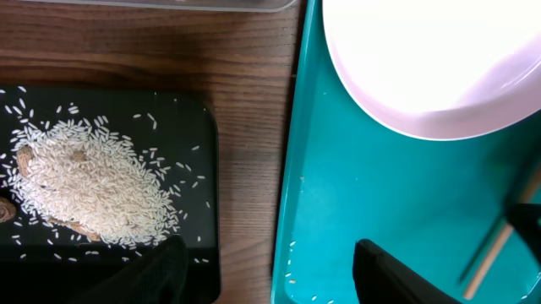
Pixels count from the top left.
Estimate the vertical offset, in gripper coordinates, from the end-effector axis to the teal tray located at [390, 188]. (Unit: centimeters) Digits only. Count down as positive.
6
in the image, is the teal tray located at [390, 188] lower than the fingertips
no
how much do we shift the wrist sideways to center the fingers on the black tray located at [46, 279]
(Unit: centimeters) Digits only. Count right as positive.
-20
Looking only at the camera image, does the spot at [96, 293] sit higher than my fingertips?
no
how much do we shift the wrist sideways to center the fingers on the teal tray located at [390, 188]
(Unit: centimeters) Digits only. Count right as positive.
10
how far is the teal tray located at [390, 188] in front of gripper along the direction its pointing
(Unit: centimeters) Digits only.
13
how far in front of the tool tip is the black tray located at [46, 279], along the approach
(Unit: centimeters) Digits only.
10
